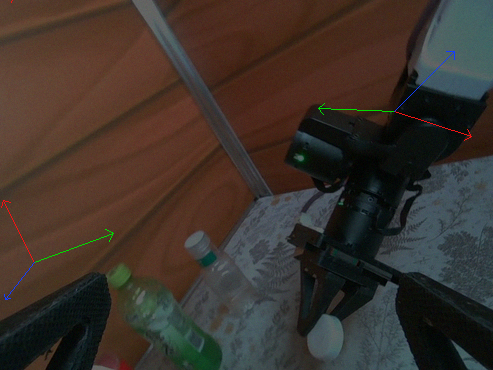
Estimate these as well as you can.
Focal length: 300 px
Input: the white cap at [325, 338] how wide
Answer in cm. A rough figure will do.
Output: ~3 centimetres
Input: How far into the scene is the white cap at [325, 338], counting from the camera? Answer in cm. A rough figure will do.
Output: ~27 centimetres
